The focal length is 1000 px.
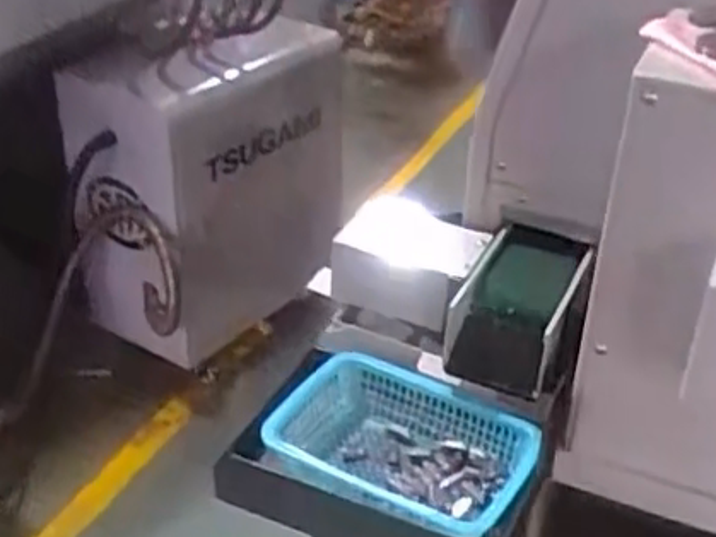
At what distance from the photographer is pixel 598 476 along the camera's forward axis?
2.963 ft

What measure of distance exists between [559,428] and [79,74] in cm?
121.0

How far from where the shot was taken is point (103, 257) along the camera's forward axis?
1.959m

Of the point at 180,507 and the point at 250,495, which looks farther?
the point at 180,507

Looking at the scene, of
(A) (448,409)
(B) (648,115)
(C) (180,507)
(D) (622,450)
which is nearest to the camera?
(B) (648,115)

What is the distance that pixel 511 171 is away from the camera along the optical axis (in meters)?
0.996

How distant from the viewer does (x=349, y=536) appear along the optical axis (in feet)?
2.855

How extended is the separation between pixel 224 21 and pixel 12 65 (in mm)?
401

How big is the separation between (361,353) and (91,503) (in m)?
1.039

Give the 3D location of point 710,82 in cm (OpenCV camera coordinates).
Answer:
(24.7, -13.0, 70.1)

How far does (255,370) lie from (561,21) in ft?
4.582

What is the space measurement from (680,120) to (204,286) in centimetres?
125.6

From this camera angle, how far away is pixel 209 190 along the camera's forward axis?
1798mm

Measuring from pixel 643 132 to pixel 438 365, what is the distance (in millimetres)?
332

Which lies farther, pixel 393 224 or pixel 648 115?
pixel 393 224

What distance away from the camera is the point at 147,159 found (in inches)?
70.19

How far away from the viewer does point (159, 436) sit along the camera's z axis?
1918mm

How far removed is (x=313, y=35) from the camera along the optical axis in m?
2.074

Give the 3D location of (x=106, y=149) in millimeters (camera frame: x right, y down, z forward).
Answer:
(-453, -214, 1824)

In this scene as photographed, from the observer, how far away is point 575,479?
92.7 cm

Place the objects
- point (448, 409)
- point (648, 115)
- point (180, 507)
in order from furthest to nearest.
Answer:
point (180, 507) → point (448, 409) → point (648, 115)

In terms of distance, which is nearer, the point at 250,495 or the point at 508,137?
the point at 250,495

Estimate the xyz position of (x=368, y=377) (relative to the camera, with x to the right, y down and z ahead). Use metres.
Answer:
(0.010, 0.106, 0.979)
